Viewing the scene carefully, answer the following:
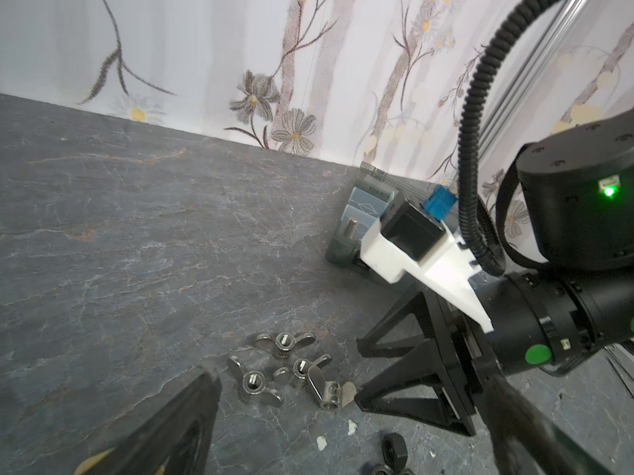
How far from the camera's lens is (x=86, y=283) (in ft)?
0.83

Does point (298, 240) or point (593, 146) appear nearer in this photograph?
point (593, 146)

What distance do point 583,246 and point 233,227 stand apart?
34.1 centimetres

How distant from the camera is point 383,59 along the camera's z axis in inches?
22.41

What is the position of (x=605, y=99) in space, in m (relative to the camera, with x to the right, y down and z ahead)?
(0.673, -0.303, 0.537)

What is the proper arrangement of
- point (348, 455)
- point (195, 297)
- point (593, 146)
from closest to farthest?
point (593, 146) → point (348, 455) → point (195, 297)

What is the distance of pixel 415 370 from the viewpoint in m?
0.16

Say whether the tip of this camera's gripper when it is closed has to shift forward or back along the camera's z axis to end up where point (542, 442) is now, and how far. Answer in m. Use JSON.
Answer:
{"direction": "back", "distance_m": 0.036}

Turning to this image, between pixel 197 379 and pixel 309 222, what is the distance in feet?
1.11

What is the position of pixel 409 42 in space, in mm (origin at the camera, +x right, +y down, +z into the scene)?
(207, -406, 565)

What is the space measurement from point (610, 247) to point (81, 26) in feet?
2.06

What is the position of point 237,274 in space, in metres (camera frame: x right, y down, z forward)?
(-0.085, 0.038, 0.308)

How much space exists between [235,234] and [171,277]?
91 mm

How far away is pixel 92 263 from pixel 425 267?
28.9 centimetres

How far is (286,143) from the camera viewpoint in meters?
0.61

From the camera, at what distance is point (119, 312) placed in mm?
243

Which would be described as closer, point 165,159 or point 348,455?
point 348,455

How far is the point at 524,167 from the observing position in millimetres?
134

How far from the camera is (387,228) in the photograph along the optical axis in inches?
5.75

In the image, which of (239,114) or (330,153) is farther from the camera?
(330,153)

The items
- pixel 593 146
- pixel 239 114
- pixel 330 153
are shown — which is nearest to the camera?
pixel 593 146

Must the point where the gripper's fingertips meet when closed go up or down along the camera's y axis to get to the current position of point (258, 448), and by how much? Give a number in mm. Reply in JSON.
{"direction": "down", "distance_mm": 95}

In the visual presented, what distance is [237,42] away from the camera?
0.48 meters

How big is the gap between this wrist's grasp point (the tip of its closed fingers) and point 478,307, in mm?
101

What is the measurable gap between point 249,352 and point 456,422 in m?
0.17

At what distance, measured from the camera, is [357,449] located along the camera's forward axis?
0.22m

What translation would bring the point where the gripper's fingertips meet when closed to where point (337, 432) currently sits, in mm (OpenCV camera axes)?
(6, 103, 128)
